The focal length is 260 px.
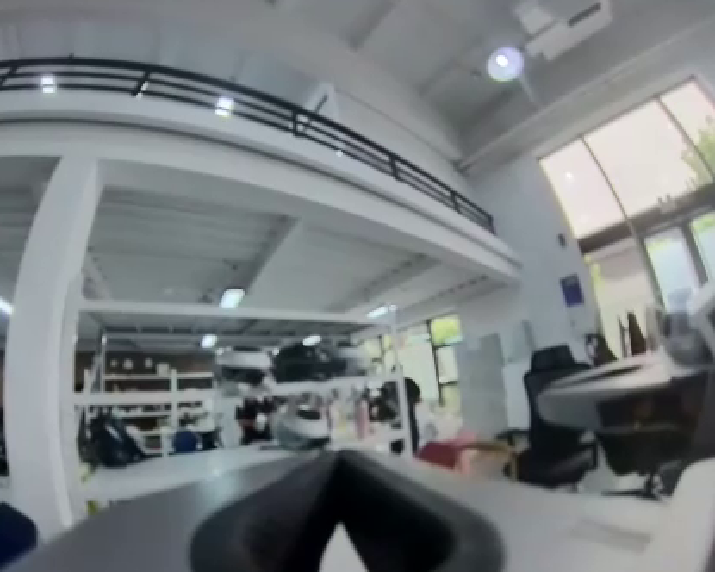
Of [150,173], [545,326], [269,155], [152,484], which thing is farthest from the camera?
[545,326]

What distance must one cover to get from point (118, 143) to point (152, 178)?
30.9cm

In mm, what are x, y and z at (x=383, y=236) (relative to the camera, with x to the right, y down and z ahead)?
(224, -427, 2253)

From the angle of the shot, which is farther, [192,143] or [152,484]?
[192,143]

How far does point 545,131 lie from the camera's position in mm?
3139

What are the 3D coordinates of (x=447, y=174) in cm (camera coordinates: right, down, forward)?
(129.1, -161.1, 360.6)

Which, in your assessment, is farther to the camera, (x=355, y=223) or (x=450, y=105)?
(x=450, y=105)

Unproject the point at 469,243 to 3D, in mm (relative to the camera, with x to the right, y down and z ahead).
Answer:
(1282, -500, 2909)

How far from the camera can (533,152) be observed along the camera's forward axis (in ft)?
10.968

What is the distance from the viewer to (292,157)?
5.599ft

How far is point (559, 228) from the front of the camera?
9.879ft

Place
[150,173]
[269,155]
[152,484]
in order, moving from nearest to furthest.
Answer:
[152,484] → [150,173] → [269,155]

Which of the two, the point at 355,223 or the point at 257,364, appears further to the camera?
the point at 355,223

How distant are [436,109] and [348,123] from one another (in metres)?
1.833

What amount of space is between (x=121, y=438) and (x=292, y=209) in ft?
5.937

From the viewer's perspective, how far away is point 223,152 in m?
1.453

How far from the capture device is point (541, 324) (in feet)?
9.921

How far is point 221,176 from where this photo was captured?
1395mm

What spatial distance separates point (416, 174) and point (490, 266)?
4.576 feet

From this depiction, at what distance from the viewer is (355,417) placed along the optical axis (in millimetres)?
1540

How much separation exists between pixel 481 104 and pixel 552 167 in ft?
4.691

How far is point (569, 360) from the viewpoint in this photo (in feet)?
4.434

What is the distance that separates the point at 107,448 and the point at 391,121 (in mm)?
4203
